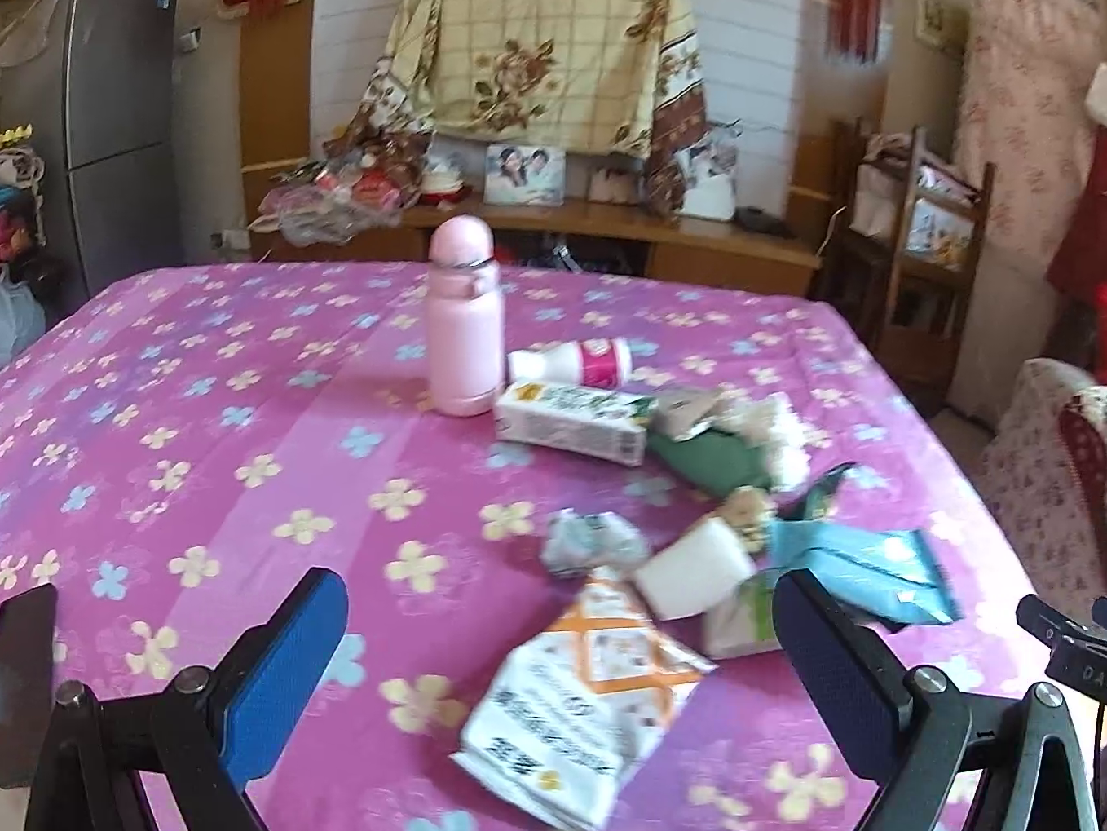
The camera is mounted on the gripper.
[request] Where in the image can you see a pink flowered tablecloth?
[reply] (175, 392)
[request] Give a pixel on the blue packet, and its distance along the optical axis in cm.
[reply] (860, 563), 24.4 centimetres
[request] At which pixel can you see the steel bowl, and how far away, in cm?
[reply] not in view
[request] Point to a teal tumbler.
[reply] teal tumbler not visible
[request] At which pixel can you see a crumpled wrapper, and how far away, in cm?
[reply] (595, 539), 29.6 centimetres
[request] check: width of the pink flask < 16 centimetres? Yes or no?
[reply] yes
